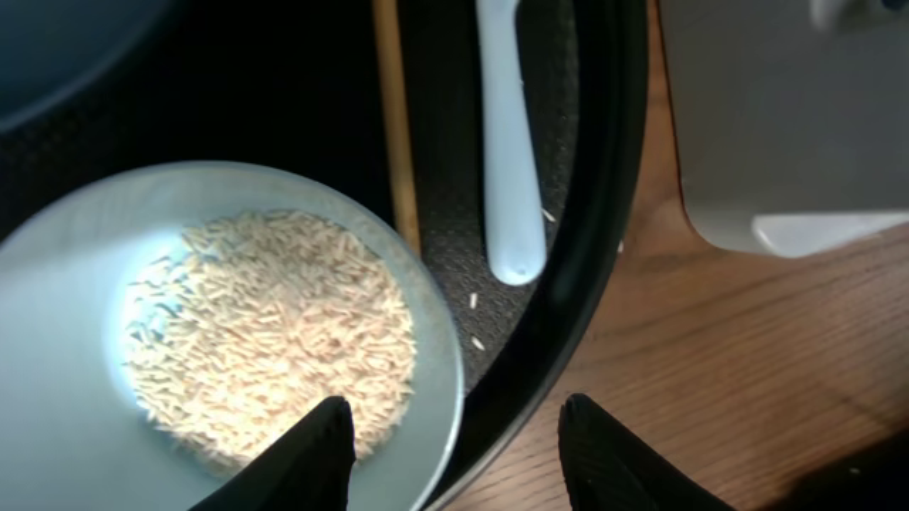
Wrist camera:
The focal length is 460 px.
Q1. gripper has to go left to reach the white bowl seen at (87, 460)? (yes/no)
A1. yes

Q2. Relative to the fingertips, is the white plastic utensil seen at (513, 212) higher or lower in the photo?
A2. higher

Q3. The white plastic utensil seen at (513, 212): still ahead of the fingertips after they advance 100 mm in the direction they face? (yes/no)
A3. no

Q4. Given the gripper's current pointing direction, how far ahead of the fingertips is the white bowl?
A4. 22 mm

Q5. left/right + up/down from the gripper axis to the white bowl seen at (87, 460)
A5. 107 mm to the left, 39 mm down

